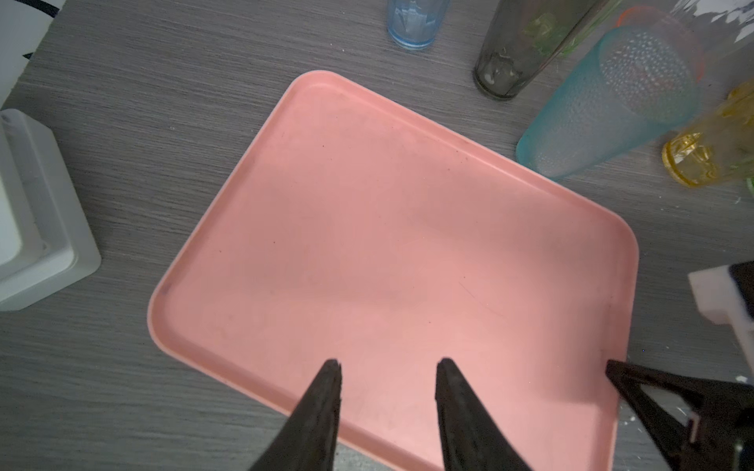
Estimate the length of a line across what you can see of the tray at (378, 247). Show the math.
Actual size: about 39.5 cm
Edges: (216, 196), (617, 397)
Size in the image = sqrt((617 - 216)^2 + (397 - 196)^2) = 449 px
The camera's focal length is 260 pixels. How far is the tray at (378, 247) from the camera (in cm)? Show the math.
Distance from the camera = focal length * actual size / size in the image = 260 * 39.5 / 449 = 22.9 cm
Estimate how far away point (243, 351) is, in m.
0.209
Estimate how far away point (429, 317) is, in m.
0.234
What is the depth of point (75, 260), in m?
0.194
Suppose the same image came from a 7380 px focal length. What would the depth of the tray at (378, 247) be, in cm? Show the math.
Distance from the camera = focal length * actual size / size in the image = 7380 * 39.5 / 449 = 649.2 cm
